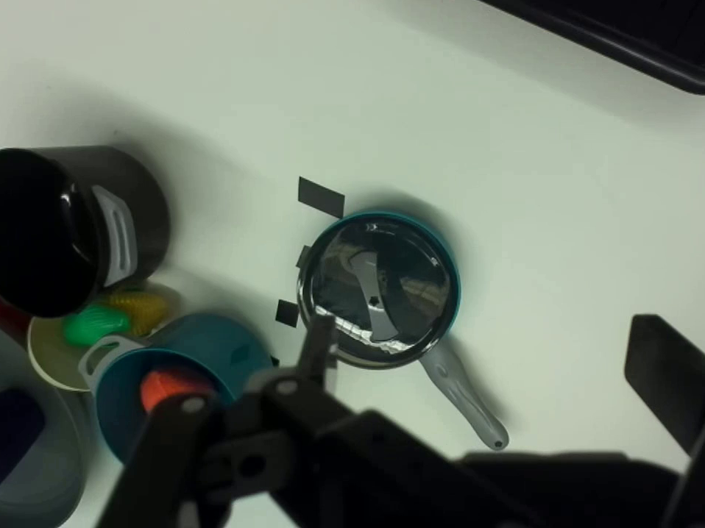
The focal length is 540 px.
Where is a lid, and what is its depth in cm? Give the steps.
Location: (377, 280)
Endpoints: (327, 230), (433, 345)
Apparent size = sqrt((433 - 327)^2 + (345 - 230)^2) = 156 px
Physical size ≈ 11.2 cm
Distance = focal length * physical size / apparent size = 540 * 11.2 / 156 = 38.8 cm
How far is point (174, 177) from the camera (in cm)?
41.2
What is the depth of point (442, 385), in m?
0.40
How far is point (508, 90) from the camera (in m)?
0.36
